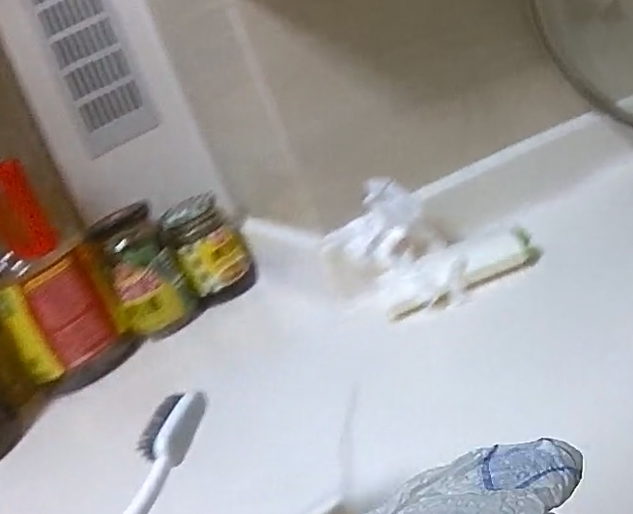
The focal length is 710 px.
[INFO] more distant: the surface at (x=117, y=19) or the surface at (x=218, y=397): The surface at (x=117, y=19)
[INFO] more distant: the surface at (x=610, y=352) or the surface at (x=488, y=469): The surface at (x=610, y=352)
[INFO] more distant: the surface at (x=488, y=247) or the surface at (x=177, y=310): The surface at (x=177, y=310)
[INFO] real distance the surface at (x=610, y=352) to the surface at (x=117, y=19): 571 millimeters
